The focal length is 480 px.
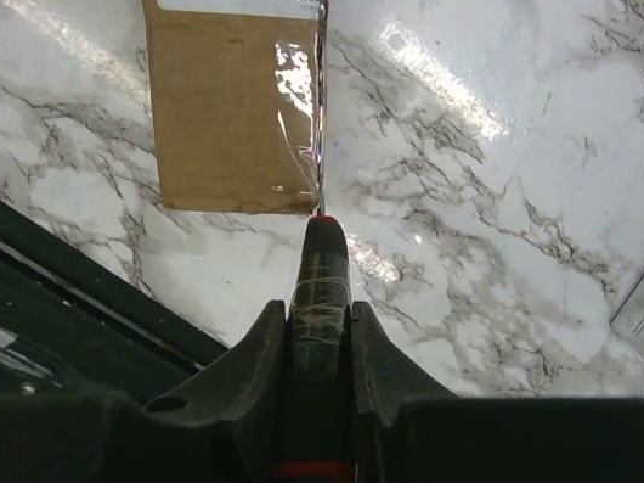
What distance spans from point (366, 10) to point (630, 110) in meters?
0.170

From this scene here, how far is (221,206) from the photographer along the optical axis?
220 millimetres

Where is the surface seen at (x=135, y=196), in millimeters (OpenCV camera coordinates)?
(-114, -28, 297)

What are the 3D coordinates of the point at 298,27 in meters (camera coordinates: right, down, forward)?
(-0.009, -0.086, 0.193)

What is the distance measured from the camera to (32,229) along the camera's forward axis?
30.7 centimetres

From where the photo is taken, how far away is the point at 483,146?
28.8cm

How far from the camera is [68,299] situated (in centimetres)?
32.7

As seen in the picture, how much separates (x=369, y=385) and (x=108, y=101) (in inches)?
10.08

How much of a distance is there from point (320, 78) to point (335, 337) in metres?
0.130

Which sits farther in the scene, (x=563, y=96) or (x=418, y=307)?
(x=418, y=307)

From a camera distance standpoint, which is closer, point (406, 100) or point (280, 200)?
point (280, 200)

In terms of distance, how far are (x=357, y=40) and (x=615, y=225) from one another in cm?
20.7

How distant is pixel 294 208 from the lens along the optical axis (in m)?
0.223

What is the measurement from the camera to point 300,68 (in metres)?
0.199

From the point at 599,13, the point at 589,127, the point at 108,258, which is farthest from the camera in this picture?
the point at 108,258

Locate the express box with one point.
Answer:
[224,111]

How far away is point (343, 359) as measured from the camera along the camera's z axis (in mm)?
100

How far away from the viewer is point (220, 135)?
208 millimetres
